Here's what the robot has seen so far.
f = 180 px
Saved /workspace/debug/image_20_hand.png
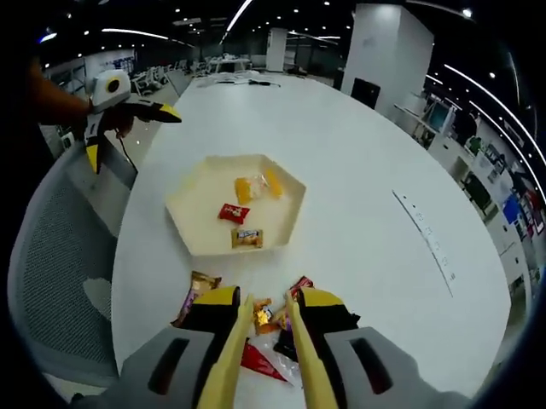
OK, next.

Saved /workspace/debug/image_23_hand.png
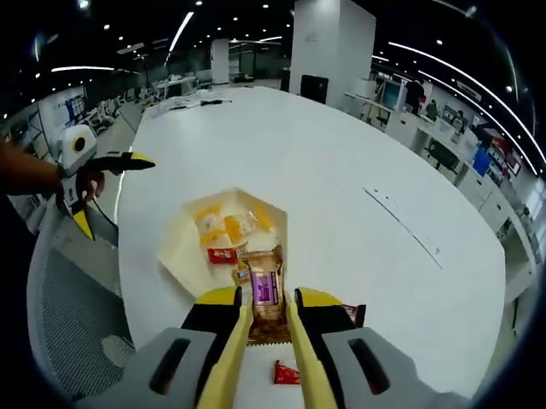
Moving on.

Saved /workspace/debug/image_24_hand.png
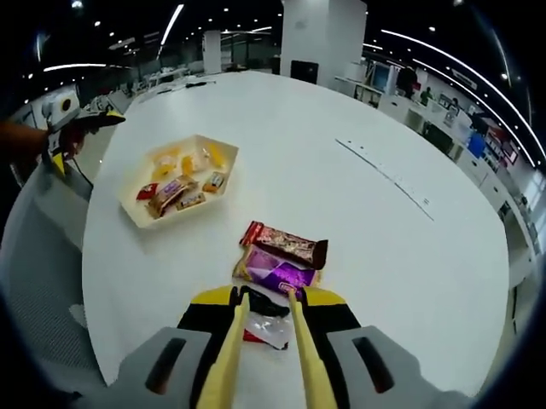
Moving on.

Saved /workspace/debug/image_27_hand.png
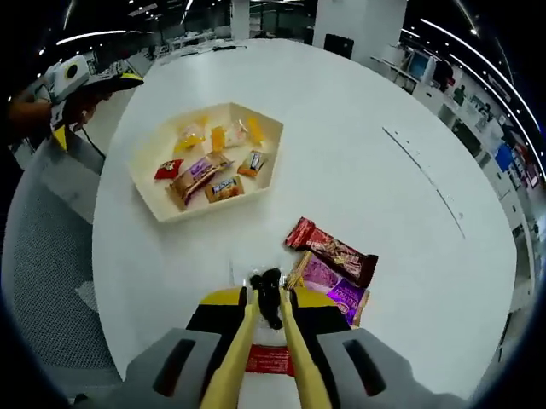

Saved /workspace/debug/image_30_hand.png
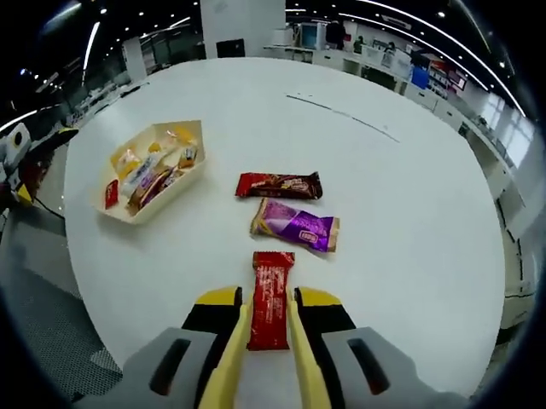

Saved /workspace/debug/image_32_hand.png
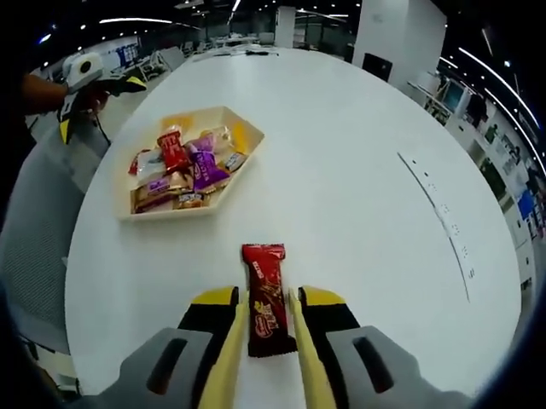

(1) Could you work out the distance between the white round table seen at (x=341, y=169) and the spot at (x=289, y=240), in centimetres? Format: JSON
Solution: {"answer_cm": 12.7}
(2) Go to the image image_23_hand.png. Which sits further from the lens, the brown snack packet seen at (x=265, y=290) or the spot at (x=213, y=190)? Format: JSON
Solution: {"answer": "spot at (x=213, y=190)"}
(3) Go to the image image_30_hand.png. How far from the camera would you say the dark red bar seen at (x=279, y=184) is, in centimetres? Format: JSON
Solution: {"answer_cm": 20.1}
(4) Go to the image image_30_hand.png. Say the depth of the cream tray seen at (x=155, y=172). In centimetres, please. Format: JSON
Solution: {"answer_cm": 20.0}
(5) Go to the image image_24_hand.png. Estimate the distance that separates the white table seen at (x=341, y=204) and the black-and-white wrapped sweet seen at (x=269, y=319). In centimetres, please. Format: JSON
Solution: {"answer_cm": 19.0}
